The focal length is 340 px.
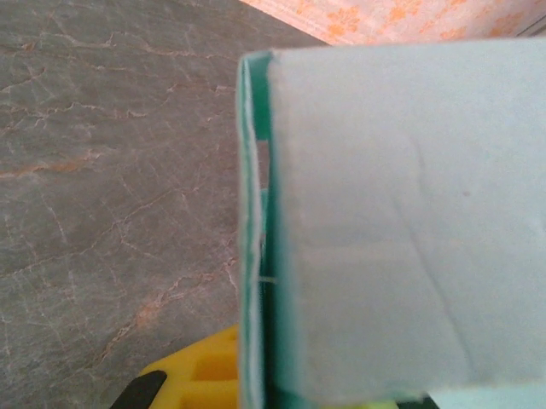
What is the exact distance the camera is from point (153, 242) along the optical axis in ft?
0.695

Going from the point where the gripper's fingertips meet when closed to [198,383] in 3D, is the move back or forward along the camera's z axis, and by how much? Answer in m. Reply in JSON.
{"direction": "back", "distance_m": 0.034}

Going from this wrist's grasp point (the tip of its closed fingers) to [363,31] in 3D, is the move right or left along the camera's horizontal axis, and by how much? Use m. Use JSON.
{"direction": "right", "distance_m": 0.141}

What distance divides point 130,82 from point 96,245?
13.3 cm

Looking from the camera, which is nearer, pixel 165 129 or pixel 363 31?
pixel 165 129

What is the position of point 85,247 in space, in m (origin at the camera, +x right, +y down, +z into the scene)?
(-0.103, 0.024, 0.187)

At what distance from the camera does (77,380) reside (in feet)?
0.526

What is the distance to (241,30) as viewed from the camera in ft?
1.225

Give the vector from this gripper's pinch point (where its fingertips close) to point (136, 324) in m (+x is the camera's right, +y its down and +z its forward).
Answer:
(-0.075, 0.032, 0.093)

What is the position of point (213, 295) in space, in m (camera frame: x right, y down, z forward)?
(-0.036, 0.059, 0.221)

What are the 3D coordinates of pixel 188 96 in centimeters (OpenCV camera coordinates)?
(-6.8, -9.2, 28.3)

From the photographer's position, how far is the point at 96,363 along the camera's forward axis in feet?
0.550

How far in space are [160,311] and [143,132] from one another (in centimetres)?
12.7

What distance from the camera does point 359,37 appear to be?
507mm

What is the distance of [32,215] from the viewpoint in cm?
17.8

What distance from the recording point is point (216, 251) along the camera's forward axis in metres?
0.236

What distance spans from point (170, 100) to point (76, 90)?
0.068 metres

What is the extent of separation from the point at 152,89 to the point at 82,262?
0.480ft

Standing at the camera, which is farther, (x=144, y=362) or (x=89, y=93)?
(x=89, y=93)

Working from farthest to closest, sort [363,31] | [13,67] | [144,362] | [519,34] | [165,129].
[519,34]
[363,31]
[165,129]
[13,67]
[144,362]

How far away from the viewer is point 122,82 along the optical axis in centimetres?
24.9

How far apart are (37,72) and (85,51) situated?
4.1 centimetres

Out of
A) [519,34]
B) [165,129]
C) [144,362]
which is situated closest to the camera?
[144,362]

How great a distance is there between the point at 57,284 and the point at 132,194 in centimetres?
6.9

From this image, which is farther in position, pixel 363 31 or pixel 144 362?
pixel 363 31

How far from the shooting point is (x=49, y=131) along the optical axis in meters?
0.202

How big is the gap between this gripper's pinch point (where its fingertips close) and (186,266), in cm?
13.6
